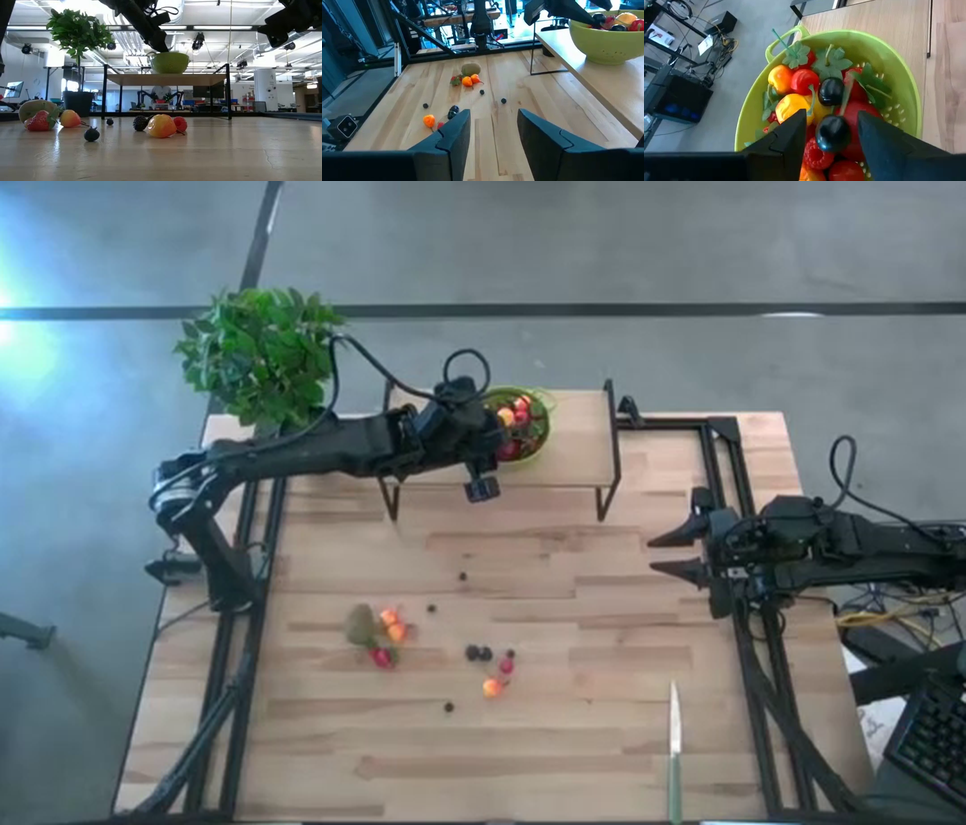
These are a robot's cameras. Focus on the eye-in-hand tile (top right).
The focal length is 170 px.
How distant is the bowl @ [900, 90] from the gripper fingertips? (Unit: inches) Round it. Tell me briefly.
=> The gap between the jaw tips and the bowl @ [900, 90] is about 2 inches.
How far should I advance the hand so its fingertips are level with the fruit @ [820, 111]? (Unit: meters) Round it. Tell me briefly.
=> The gripper's remaining advance to be level with the fruit @ [820, 111] is 0.03 meters.
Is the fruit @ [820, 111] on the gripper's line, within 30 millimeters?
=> yes
